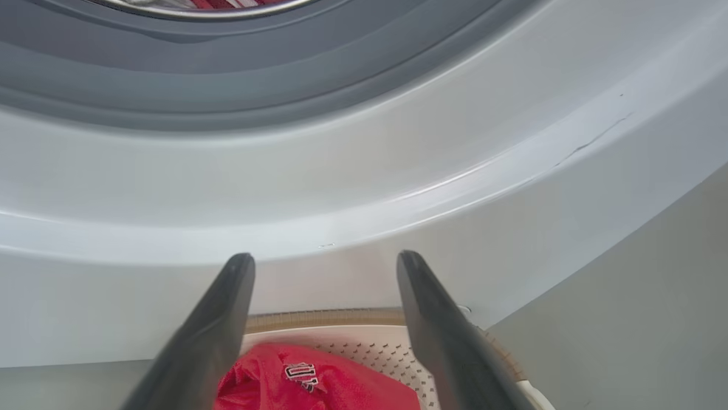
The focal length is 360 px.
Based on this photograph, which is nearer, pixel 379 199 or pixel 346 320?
pixel 379 199

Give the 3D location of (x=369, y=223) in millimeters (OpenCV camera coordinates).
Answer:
(3, 12, 216)

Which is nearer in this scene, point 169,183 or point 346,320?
point 169,183

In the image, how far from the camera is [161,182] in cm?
19.3

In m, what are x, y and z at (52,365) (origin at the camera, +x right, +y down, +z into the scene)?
(-0.293, 0.150, 0.297)

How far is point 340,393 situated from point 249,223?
0.162 m

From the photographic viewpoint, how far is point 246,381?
258 mm

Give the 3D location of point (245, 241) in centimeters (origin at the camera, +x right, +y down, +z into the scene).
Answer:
(-7.2, 2.2, 21.5)

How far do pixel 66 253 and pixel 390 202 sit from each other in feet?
0.684

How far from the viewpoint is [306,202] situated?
0.695ft

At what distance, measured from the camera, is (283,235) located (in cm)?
21.9

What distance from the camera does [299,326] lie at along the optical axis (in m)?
0.281

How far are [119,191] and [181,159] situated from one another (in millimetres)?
44

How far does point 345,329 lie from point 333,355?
2.4 cm

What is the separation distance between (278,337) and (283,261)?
0.075 metres

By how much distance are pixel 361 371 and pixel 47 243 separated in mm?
244

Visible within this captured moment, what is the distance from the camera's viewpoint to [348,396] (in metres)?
0.279

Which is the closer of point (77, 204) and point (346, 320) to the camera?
point (77, 204)

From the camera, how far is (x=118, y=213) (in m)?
0.200

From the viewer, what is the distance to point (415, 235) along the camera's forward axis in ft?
0.721

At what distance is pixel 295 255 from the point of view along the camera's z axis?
234 mm
